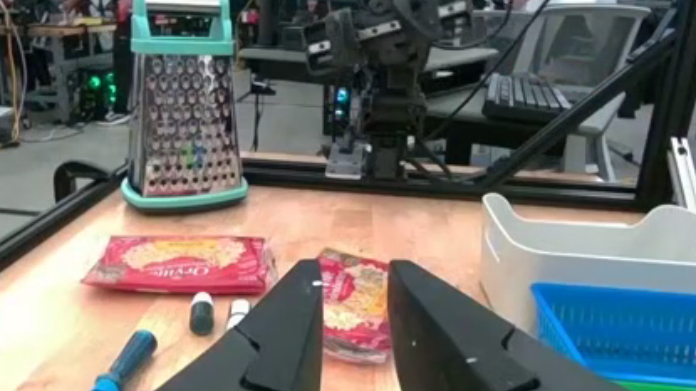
Relative to the camera, pixel 685,34 sits at a depth of 701 mm.
Along the camera's viewing axis, pixel 505,183 is 793 mm out.
Along the camera's viewing axis, pixel 668,138 is 734 mm out.
In camera coordinates, pixel 213,29 has a depth of 630 mm.
Pixel 440,148 lies at roughly 1050 mm from the camera.
